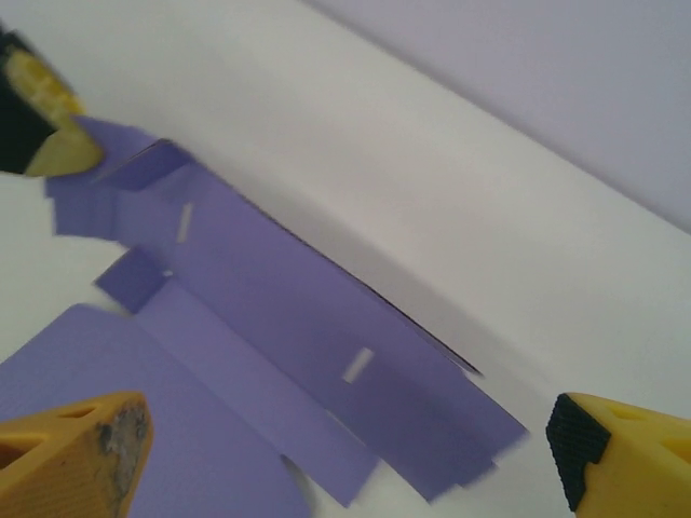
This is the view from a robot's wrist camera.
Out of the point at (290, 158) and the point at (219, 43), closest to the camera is the point at (290, 158).
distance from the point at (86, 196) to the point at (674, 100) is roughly 525 millimetres
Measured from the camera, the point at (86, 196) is 278 millimetres away.
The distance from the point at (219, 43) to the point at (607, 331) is 535 millimetres.
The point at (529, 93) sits 496 millimetres from the camera.
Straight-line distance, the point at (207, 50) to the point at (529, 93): 390 millimetres.
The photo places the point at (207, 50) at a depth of 508 millimetres.
